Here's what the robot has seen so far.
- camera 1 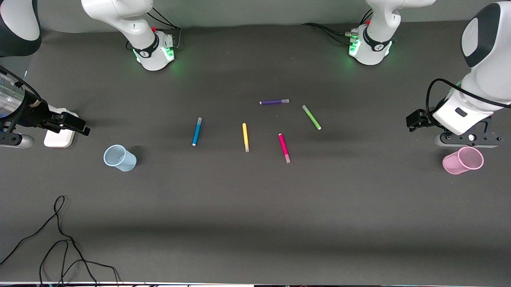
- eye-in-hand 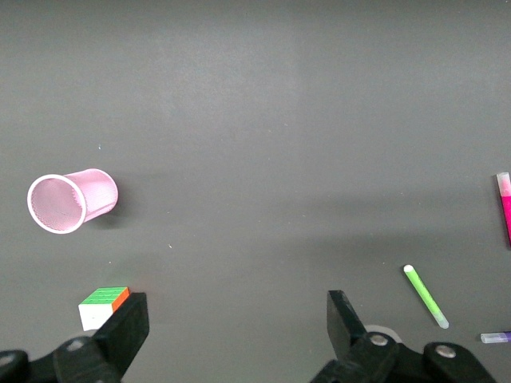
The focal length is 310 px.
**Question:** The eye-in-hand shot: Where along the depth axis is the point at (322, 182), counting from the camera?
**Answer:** 19.8 in

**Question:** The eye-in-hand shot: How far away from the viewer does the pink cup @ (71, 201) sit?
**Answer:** 19.5 in

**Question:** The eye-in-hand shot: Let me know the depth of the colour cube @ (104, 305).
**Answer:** 20.3 in

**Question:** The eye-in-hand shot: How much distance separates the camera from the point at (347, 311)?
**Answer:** 5.0 in

